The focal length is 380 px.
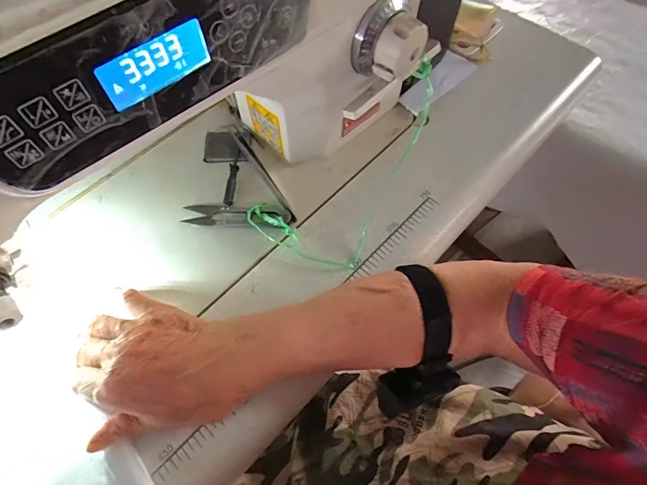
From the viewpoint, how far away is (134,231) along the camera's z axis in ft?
1.15

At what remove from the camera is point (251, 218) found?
34.7 centimetres

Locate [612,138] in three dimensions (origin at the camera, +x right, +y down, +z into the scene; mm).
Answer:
(408, -147, 540)

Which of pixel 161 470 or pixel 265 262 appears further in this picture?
pixel 265 262

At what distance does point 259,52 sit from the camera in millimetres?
227

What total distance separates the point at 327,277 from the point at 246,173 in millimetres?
134

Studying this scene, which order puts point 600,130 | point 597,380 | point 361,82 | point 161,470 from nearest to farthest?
point 597,380
point 161,470
point 361,82
point 600,130

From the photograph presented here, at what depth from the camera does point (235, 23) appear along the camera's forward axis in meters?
0.21

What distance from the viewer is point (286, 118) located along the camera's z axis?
0.32 meters

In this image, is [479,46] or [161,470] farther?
[479,46]

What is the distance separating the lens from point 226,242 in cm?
34.1

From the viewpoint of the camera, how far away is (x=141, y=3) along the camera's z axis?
16.7cm

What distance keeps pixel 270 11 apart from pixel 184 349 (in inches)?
8.44

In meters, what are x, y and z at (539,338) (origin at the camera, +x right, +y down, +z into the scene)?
(0.143, 0.064, 0.253)

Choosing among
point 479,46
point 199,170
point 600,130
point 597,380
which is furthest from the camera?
point 600,130

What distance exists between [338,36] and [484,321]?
23.6 cm

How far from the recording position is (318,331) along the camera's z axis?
26.6 cm

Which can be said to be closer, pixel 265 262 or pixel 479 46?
pixel 265 262

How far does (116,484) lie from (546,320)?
1.007 ft

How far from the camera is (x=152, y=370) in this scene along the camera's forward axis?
9.63 inches

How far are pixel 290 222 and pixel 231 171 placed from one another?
0.261 feet

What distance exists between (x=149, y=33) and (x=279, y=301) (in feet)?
0.69

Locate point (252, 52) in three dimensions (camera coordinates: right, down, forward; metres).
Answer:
(-0.042, -0.112, 0.224)
